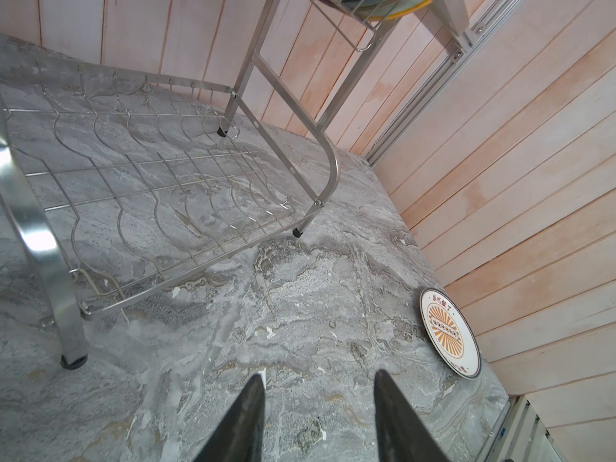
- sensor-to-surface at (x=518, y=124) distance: 0.576 m
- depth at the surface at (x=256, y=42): 0.381 m
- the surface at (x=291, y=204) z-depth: 0.481 m
